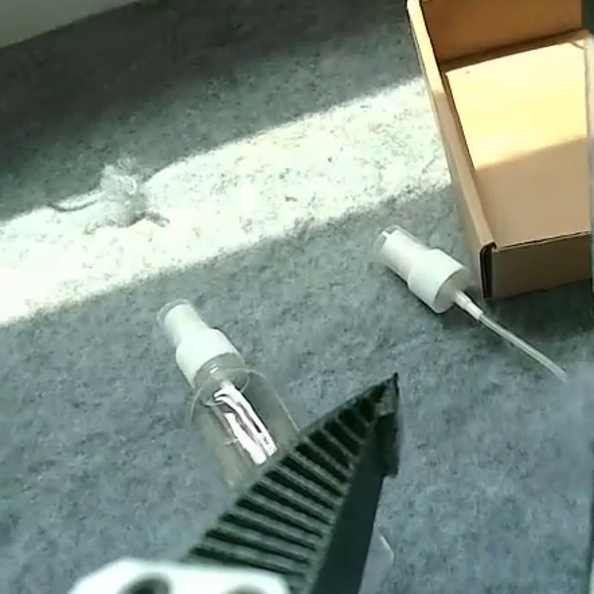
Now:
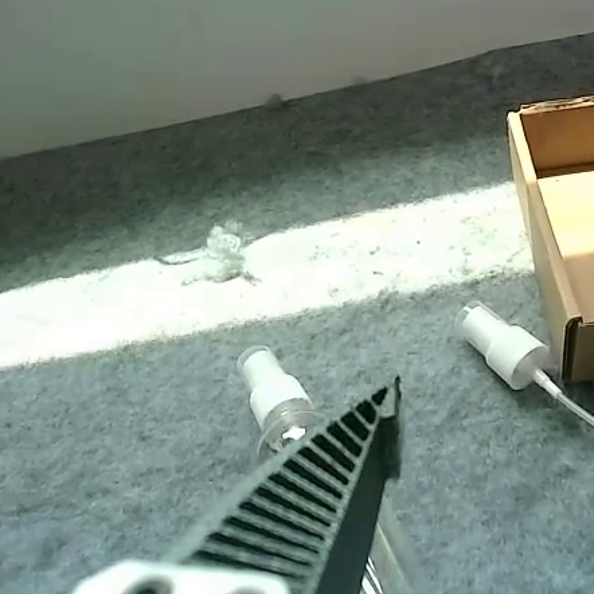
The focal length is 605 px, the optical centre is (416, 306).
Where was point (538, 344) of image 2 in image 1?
[457, 267]
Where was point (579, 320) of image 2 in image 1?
[493, 246]
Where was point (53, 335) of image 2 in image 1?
out of view
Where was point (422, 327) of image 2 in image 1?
[342, 255]
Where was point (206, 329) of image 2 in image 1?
[120, 282]
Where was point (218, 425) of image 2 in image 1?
[150, 382]
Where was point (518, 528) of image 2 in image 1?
[451, 448]
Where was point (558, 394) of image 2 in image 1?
[480, 315]
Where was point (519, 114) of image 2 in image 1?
[419, 1]
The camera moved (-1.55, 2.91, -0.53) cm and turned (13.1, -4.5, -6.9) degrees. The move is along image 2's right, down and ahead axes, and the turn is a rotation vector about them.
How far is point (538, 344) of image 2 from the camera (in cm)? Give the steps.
Same point in image 1: (457, 267)
Lens distortion: small
With the camera's turn undone = (457, 267) rotated by (-13.1, 4.5, 6.9) degrees = (502, 415)
Shift in y = 415 - 344 = 71 px
Pixels from centre = 415 - 306 = 109 px
Depth = (focal length · move down - pixels from centre · move ahead) / shift = (605 · 2.91 - 109 · (-0.53)) / 71 = (1760.55 - (-57.77)) / 71 = 1818.32 / 71 = 25.6 cm
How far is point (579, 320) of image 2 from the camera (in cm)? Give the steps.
Same point in image 1: (493, 246)
Lens distortion: small
With the camera's turn undone = (493, 246) rotated by (-13.1, 4.5, 6.9) degrees = (541, 398)
Shift in y = 398 - 320 = 78 px
Pixels from centre = 398 - 306 = 92 px
Depth = (focal length · move down - pixels from centre · move ahead) / shift = (605 · 2.91 - 92 · (-0.53)) / 78 = (1760.55 - (-48.76)) / 78 = 1809.31 / 78 = 23.2 cm
